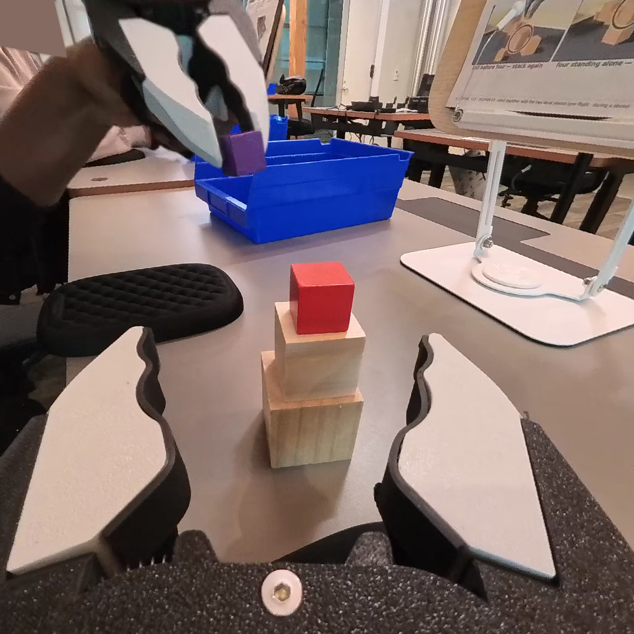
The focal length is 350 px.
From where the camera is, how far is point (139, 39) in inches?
7.87

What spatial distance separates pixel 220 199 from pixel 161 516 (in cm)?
52.2

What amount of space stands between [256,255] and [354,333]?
1.096ft

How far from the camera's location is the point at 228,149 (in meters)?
0.200

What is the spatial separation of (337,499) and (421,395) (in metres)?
0.122

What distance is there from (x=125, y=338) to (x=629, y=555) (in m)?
0.128

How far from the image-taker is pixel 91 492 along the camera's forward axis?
60 millimetres

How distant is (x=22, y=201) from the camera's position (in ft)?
0.975

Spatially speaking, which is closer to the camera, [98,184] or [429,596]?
[429,596]

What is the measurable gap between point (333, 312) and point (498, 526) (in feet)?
0.355

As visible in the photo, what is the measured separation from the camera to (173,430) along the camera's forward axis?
0.709ft

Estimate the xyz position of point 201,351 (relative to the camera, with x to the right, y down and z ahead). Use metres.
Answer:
(-0.100, 0.031, 0.290)

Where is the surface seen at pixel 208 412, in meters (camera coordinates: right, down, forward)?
(-0.076, 0.068, 0.232)

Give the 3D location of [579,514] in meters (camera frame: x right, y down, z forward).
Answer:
(0.048, 0.037, 0.065)

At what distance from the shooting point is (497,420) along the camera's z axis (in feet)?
0.282

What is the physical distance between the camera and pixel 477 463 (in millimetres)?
74

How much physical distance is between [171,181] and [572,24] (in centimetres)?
67.9

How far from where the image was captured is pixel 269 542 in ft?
0.531

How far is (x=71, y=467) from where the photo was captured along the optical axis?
64mm
